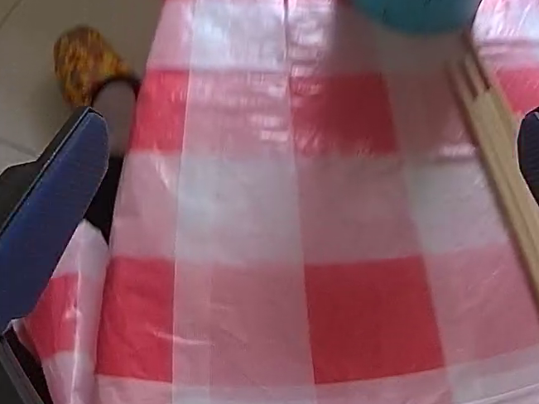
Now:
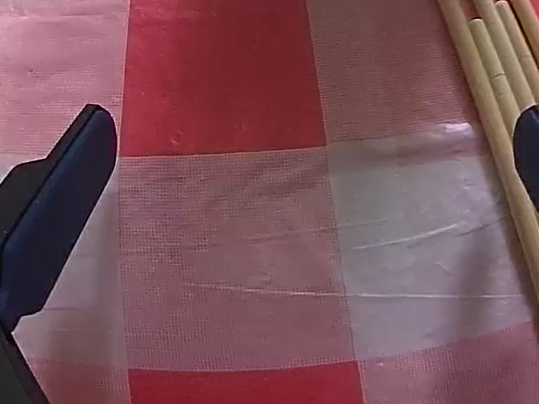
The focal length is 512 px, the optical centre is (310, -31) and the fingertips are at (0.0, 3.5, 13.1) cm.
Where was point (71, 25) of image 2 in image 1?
[252, 89]
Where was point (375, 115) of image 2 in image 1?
[425, 142]
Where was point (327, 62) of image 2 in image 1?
[399, 117]
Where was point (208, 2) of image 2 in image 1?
[332, 84]
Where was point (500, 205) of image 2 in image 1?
[490, 185]
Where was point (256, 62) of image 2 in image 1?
[362, 115]
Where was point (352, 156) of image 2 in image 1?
[414, 161]
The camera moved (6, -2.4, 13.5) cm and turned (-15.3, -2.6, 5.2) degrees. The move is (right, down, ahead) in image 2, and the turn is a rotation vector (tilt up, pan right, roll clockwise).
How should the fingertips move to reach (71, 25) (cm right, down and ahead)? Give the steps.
Match in image 1: (252, 89)
Lens distortion: too large to triangulate
Estimated depth ≈ 14.7 cm
Right of the camera ≈ -7.5 cm
Down from the camera ≈ 1.8 cm
Offset = (right, down, depth) - fingertips = (-7.5, 1.8, 14.7) - (0.0, 3.5, 13.1) = (-7.5, -1.7, 1.6) cm
Is that point where the fingertips would close? no
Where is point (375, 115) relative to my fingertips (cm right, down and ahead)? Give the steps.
Match in image 1: (425, 142)
Lens distortion: too large to triangulate
Estimated depth ≈ 13.3 cm
Right of the camera = (x - centre x) × depth / focal length = (375 - 310) × 13.3 / 512 = 1.7 cm
Down from the camera = (y - centre y) × depth / focal length = (115 - (-31)) × 13.3 / 512 = 3.8 cm
Offset = (right, down, depth) - fingertips = (1.7, 3.8, 13.3) - (0.0, 3.5, 13.1) = (1.7, 0.3, 0.2) cm
Is that point where the fingertips would close? yes
